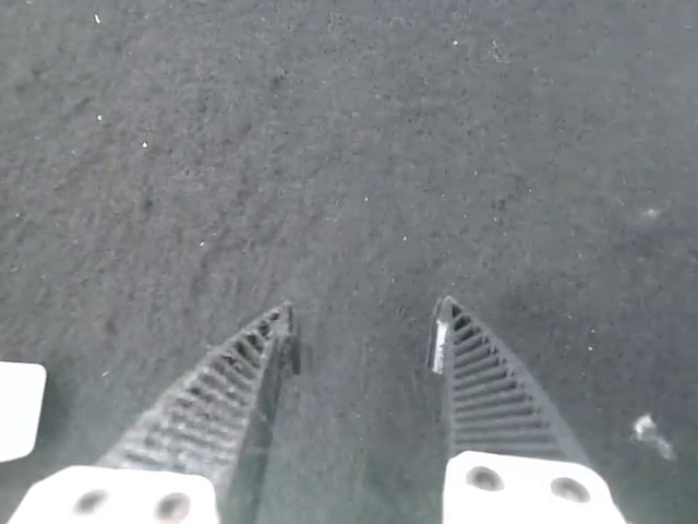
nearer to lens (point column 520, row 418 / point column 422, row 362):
point column 520, row 418
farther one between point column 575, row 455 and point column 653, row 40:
point column 653, row 40
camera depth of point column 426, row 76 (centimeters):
17.9
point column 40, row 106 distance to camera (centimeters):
19.3
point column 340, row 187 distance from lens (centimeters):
17.3
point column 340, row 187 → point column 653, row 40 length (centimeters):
12.1
